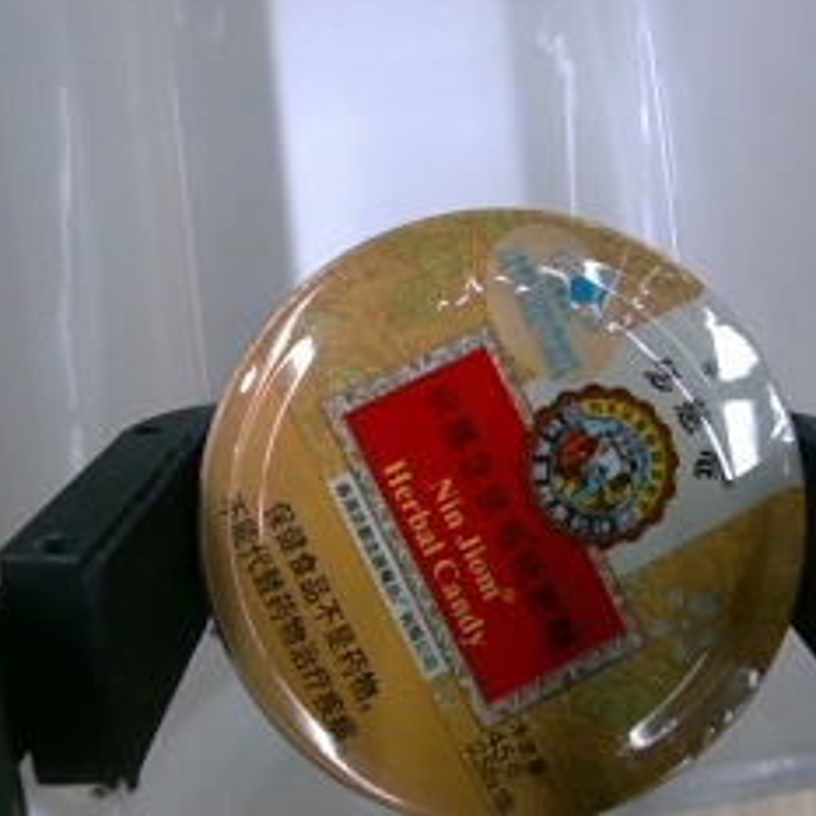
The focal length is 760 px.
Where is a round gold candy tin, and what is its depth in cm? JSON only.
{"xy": [502, 481], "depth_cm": 8.1}
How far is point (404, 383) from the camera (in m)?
0.081
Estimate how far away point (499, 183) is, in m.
0.243
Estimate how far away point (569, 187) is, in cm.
24.5
